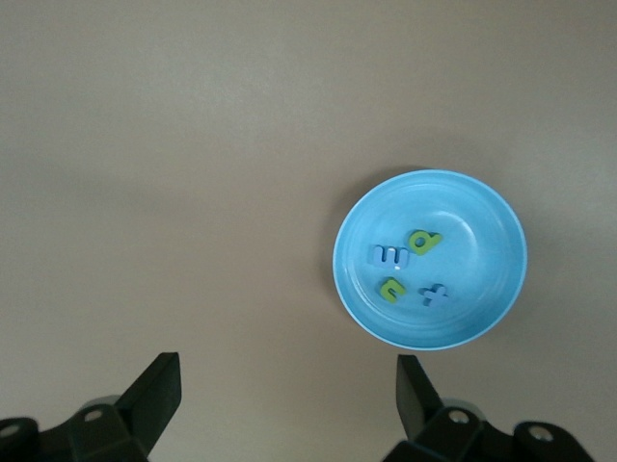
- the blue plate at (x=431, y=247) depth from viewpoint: 41.3 cm.
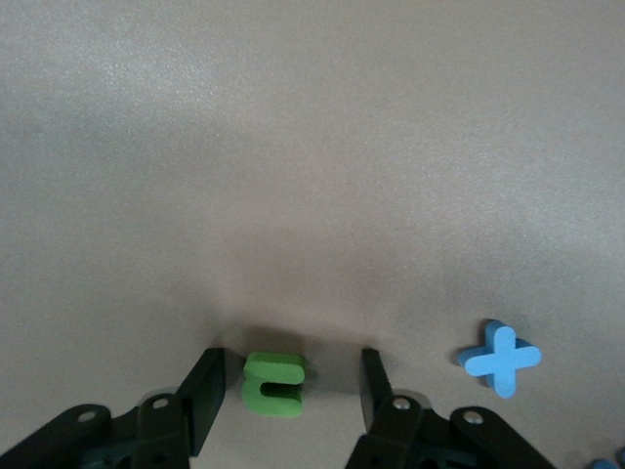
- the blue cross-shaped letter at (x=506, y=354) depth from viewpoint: 14.6 cm.
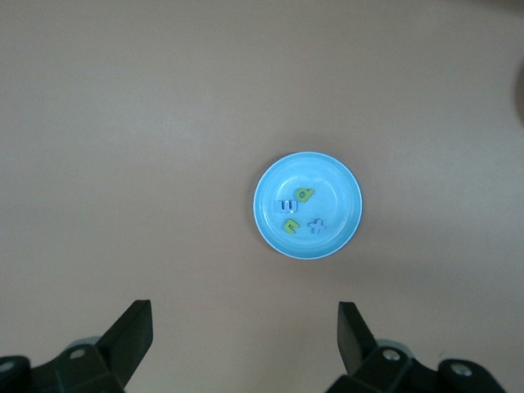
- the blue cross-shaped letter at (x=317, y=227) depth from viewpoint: 61.0 cm.
